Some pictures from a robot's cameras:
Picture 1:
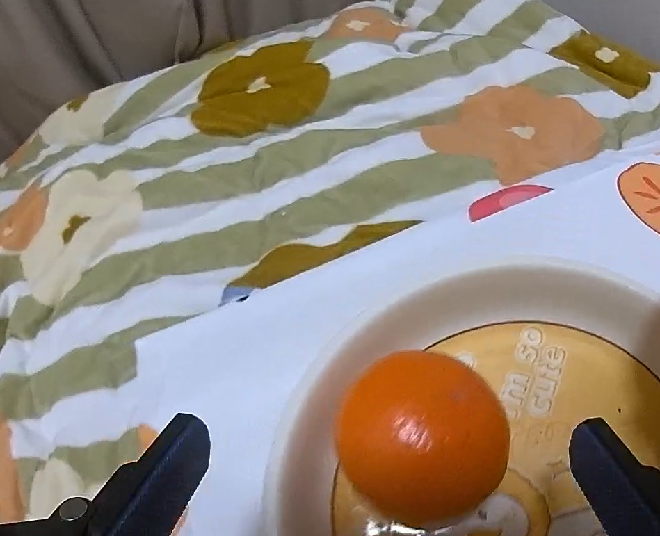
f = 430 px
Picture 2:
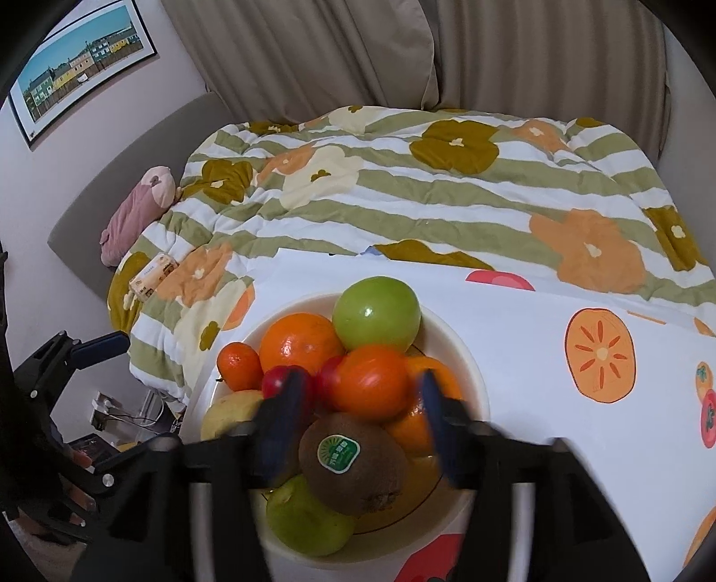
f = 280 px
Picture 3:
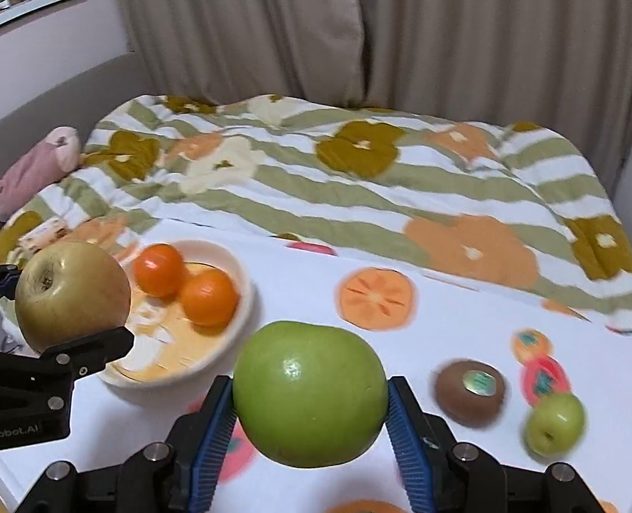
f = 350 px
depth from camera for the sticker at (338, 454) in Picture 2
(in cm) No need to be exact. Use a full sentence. The range from the camera to the sticker at (338, 454) in Picture 2 is 11 centimeters.
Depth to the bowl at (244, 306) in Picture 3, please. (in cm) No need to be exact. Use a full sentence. From where the picture was taken, the bowl at (244, 306) in Picture 3 is about 31 centimeters away.
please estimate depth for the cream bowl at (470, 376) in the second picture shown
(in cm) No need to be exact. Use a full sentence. The depth of the cream bowl at (470, 376) in the second picture shown is 15 centimeters.
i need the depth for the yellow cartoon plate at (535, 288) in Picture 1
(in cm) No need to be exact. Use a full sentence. The camera is separated from the yellow cartoon plate at (535, 288) in Picture 1 by 17 centimeters.
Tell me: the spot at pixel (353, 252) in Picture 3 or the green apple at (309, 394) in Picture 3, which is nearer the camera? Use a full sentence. Depth-wise, of the spot at pixel (353, 252) in Picture 3 and the green apple at (309, 394) in Picture 3, the nearer is the green apple at (309, 394) in Picture 3.
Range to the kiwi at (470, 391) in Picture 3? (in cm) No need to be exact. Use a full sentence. The kiwi at (470, 391) in Picture 3 has a depth from the camera of 23 centimeters.
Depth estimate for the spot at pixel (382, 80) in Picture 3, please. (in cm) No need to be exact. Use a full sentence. The spot at pixel (382, 80) in Picture 3 is at a depth of 112 centimeters.
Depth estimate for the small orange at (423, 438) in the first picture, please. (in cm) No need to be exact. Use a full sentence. Relative to the camera, the small orange at (423, 438) in the first picture sits at a depth of 12 centimeters.
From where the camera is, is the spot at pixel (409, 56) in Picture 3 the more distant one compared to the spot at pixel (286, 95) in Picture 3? no
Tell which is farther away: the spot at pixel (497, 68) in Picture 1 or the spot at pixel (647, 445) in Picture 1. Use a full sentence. Measured from the camera, the farther of the spot at pixel (497, 68) in Picture 1 and the spot at pixel (647, 445) in Picture 1 is the spot at pixel (497, 68) in Picture 1.
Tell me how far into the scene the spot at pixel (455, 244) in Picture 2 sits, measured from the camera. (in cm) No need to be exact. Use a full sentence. The range from the camera to the spot at pixel (455, 244) in Picture 2 is 49 centimeters.
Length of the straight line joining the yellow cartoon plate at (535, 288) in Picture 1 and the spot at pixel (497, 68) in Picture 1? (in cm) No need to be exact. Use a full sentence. The distance from the yellow cartoon plate at (535, 288) in Picture 1 to the spot at pixel (497, 68) in Picture 1 is 62 centimeters.
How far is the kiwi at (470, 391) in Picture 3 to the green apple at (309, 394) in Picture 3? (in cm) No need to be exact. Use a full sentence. The actual distance between the kiwi at (470, 391) in Picture 3 and the green apple at (309, 394) in Picture 3 is close to 19 centimeters.
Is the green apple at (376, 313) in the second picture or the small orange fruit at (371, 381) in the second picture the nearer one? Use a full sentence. Checking the green apple at (376, 313) in the second picture against the small orange fruit at (371, 381) in the second picture, the one with less depth is the small orange fruit.
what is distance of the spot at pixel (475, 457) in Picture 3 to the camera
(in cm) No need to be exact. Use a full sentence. The camera depth at the spot at pixel (475, 457) in Picture 3 is 6 centimeters.
